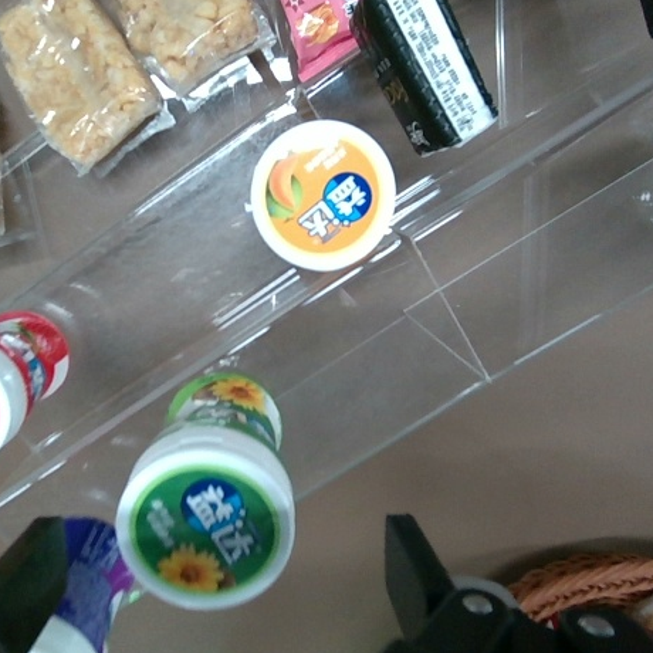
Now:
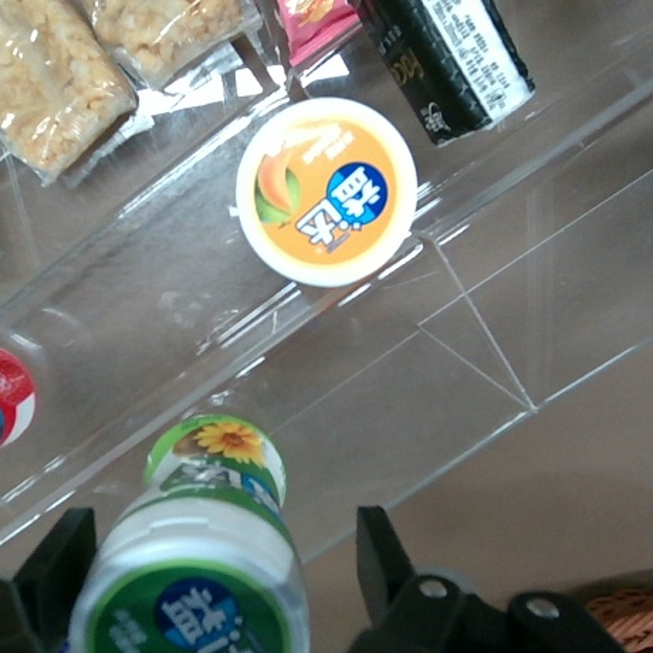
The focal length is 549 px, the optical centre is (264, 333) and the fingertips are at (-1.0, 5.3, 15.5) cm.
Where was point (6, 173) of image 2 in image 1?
[41, 163]
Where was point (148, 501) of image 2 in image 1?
[176, 428]
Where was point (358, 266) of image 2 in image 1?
[346, 255]
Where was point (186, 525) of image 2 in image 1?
[206, 442]
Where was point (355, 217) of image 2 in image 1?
[345, 216]
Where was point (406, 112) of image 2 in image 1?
[396, 126]
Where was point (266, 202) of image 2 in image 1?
[274, 201]
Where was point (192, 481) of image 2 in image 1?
[209, 417]
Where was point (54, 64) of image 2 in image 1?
[92, 70]
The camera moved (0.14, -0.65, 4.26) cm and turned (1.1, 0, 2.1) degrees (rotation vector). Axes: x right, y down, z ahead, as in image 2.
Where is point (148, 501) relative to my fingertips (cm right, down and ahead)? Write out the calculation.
In image 1: (176, 428)
Lens distortion: small
Corrected for the turn = (176, 428) rotated by (-1.1, 0, -2.1) degrees = (179, 442)
Disparity in y = 442 - 501 = -59 px
Pixels from centre = 442 - 333 = 109 px
Depth = (focal length · move down - pixels from centre · move ahead) / disparity = (549 · (-0.65) - 109 · 4.26) / (-59) = (-356.85 - 464.34) / (-59) = -821.19 / (-59) = 13.9 cm
Right of the camera = (x - centre x) · depth / focal length = (148 - 264) · 13.9 / 549 = -2.9 cm
Down from the camera = (y - centre y) · depth / focal length = (501 - 333) · 13.9 / 549 = 4.3 cm
Offset = (right, down, depth) - fingertips = (-2.9, 4.3, 13.9) - (-1.0, 5.3, 15.5) = (-1.9, -1.0, -1.6) cm
Would closing now pinch that exact spot? maybe
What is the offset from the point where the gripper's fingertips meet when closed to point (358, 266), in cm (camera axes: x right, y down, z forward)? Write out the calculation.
In image 1: (346, 255)
Lens distortion: small
Corrected for the turn = (346, 255) rotated by (-1.1, 0, -2.1) degrees = (343, 263)
Disparity in x = 343 - 358 = -15 px
Pixels from centre = 343 - 264 = 79 px
Depth = (focal length · move right - pixels from centre · move ahead) / disparity = (549 · 0.14 - 79 · 4.26) / (-15) = (76.86 - 336.54) / (-15) = -259.68 / (-15) = 17.3 cm
Right of the camera = (x - centre x) · depth / focal length = (358 - 264) · 17.3 / 549 = 3.0 cm
Down from the camera = (y - centre y) · depth / focal length = (266 - 333) · 17.3 / 549 = -2.1 cm
Offset = (right, down, depth) - fingertips = (3.0, -2.1, 17.3) - (-1.0, 5.3, 15.5) = (4.0, -7.4, 1.8) cm
Would closing now pinch that exact spot? no
